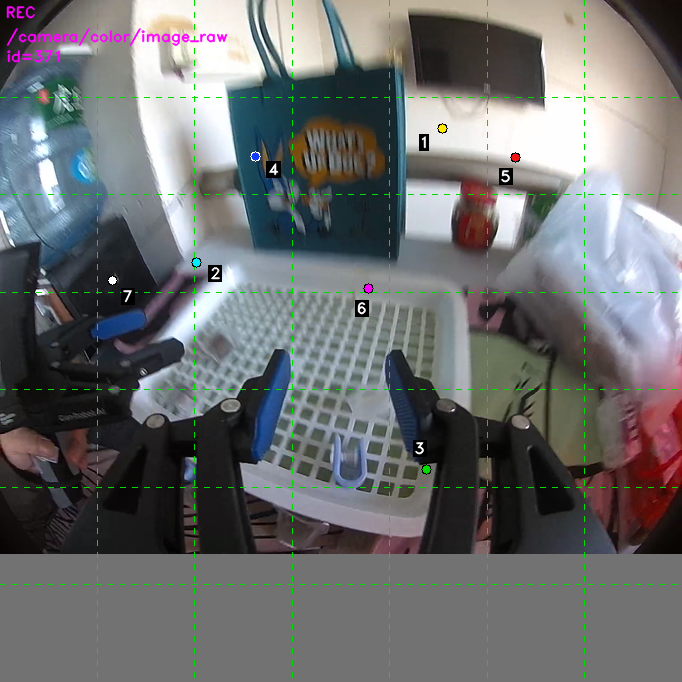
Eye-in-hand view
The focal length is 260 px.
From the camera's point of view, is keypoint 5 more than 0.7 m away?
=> yes
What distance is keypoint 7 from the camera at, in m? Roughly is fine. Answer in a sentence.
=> I'd estimate 0.36 m.
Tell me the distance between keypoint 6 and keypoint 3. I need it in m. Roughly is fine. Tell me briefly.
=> Best guess: 0.21 m.
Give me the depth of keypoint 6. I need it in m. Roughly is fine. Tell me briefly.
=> 0.31 m, roughly.
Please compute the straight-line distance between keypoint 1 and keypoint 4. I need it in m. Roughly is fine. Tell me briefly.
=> Around 1.22 m.
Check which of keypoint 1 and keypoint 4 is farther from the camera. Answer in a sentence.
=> I think keypoint 1.
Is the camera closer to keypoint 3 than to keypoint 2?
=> yes
